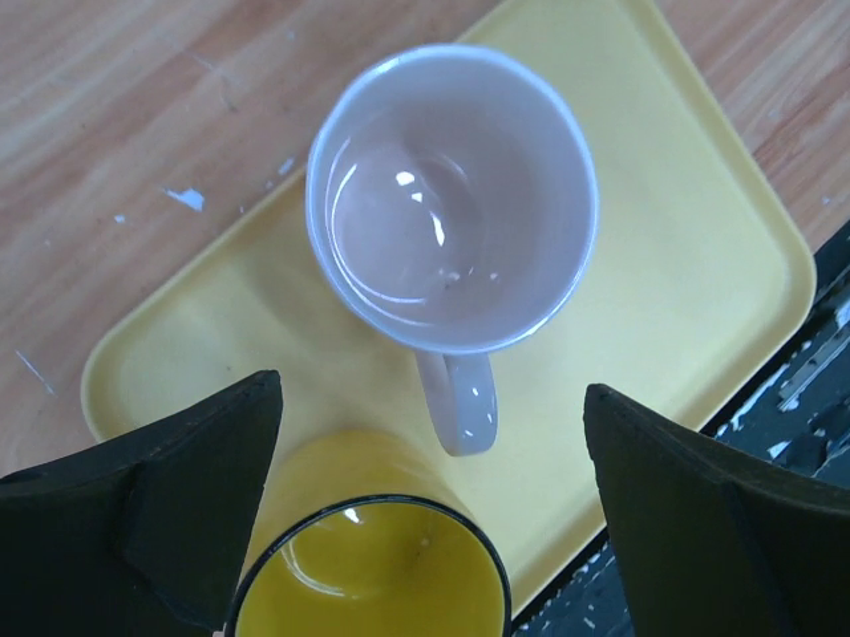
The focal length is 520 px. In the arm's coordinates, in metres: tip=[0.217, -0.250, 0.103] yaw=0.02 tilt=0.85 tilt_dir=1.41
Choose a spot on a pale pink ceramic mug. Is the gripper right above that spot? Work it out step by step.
Pale pink ceramic mug: pixel (453, 198)
Where the gripper would land: (393, 354)
Offset right in the picture ≈ 0.024 m
Offset up in the picture ≈ 0.071 m
Picture right, in the arm's axes = (cos(yaw), sin(yaw)) = (cos(0.02), sin(0.02)) = (1.000, 0.020)
Picture up, in the arm's axes = (-sin(yaw), cos(yaw)) = (-0.020, 1.000)
Move = offset right × picture right + offset up × picture up = 0.024 × (1.000, 0.020) + 0.071 × (-0.020, 1.000) = (0.023, 0.071) m
New position = tip + move = (0.217, -0.250) + (0.023, 0.071) = (0.240, -0.179) m
Length of the move = √(0.023² + 0.071²) = 0.075 m
Lined up (within 0.02 m)? 0.075 ≥ 0.02, so no
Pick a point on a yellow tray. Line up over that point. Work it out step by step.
Yellow tray: pixel (697, 285)
Where the gripper would land: (393, 354)
Offset right in the picture ≈ 0.158 m
Offset up in the picture ≈ 0.036 m
Picture right, in the arm's axes = (cos(yaw), sin(yaw)) = (cos(0.02), sin(0.02)) = (1.000, 0.020)
Picture up, in the arm's axes = (-sin(yaw), cos(yaw)) = (-0.020, 1.000)
Move = offset right × picture right + offset up × picture up = 0.158 × (1.000, 0.020) + 0.036 × (-0.020, 1.000) = (0.157, 0.039) m
New position = tip + move = (0.217, -0.250) + (0.157, 0.039) = (0.374, -0.211) m
Length of the move = √(0.157² + 0.039²) = 0.162 m
Already lined up (within 0.02 m)? 0.162 ≥ 0.02, so no
